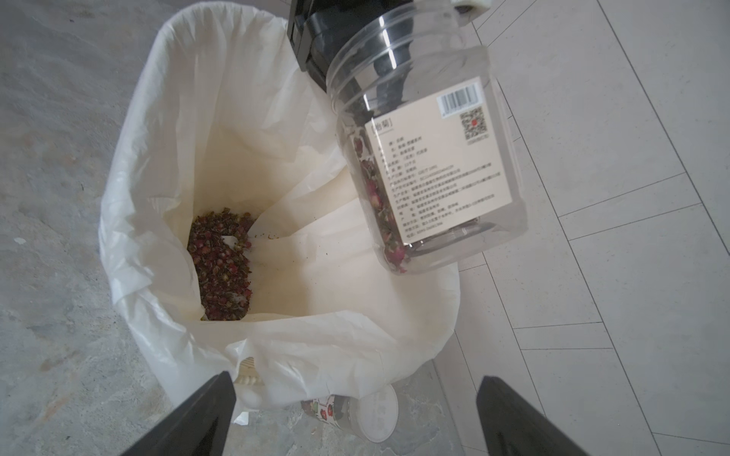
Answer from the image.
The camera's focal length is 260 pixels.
After mirroring the image top-to-bottom, which would appear higher, the jar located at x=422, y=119 or the white lid?
A. the white lid
B. the jar
Answer: A
A time-of-flight sensor at the camera times light round trips. Which gives the shorter round trip: the white lid or the jar?
A. the jar
B. the white lid
Answer: A
